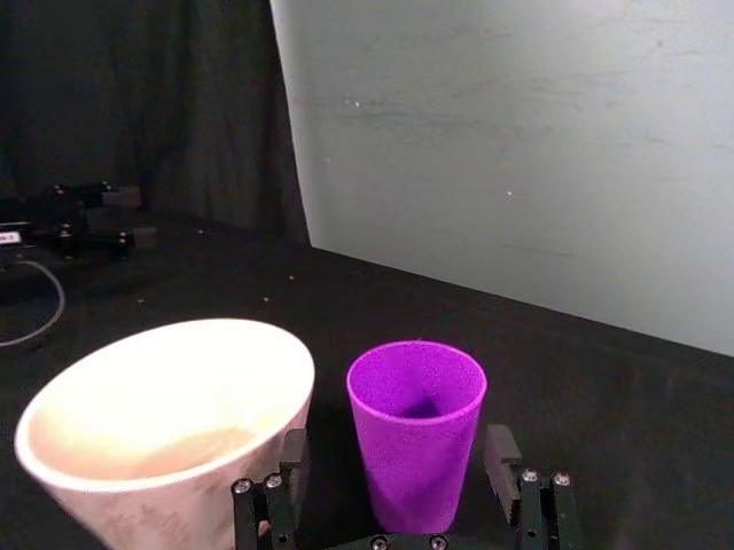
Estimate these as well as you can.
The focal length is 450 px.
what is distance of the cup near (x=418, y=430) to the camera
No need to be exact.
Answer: ~185 mm
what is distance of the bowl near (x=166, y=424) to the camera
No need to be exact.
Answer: ~270 mm
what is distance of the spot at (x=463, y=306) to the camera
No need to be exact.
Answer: ~452 mm
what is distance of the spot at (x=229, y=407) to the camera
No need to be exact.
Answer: ~284 mm
